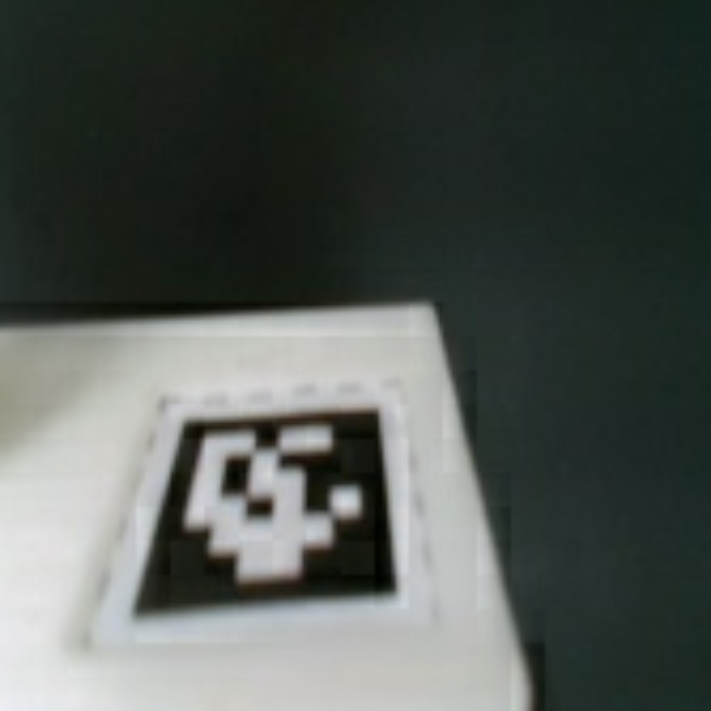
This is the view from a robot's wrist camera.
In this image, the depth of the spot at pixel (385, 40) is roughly 4.9 inches.
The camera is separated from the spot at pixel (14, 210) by 5.1 inches.
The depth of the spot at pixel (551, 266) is 5.4 inches.
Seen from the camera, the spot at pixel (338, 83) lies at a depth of 4.9 inches.
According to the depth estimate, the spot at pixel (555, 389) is 5.6 inches from the camera.
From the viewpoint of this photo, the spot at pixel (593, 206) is 5.3 inches away.
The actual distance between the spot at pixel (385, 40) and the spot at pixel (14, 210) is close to 2.9 inches.
